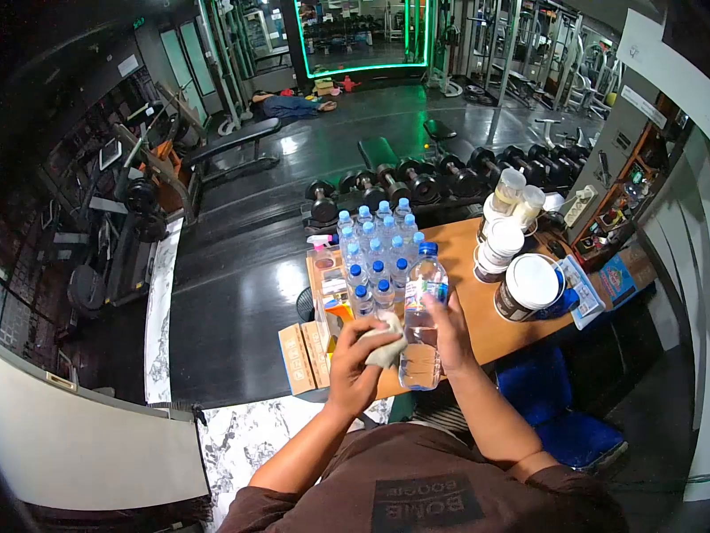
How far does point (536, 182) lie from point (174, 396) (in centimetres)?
265.1

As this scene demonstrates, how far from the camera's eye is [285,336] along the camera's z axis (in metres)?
1.334

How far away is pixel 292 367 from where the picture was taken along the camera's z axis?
1257mm

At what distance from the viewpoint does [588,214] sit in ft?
2.745

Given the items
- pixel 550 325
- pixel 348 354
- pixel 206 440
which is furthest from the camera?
pixel 206 440

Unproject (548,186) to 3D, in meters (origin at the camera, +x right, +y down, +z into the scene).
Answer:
(1.034, -0.451, 1.159)

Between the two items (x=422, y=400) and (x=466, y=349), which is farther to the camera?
(x=422, y=400)

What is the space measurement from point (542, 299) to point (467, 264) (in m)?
0.344

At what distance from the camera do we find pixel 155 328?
1815 mm

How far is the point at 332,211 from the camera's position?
1.102 meters

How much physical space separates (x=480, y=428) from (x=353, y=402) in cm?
21.5

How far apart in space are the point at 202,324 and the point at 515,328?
80.37 inches

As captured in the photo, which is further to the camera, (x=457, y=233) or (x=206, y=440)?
(x=206, y=440)

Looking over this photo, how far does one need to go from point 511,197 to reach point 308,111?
3.160 meters

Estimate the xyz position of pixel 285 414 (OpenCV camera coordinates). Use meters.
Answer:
(-0.439, 0.893, 1.451)

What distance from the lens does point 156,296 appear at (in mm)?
2012

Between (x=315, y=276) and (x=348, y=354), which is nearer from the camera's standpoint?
(x=348, y=354)

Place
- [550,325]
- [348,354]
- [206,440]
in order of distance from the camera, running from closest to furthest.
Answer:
1. [348,354]
2. [550,325]
3. [206,440]

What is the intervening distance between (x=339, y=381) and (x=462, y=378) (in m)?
0.175

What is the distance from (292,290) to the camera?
199.5 cm

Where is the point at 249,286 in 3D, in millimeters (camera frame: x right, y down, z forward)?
(-823, 148, 2010)

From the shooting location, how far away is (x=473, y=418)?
0.349 meters

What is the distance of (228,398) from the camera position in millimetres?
1519
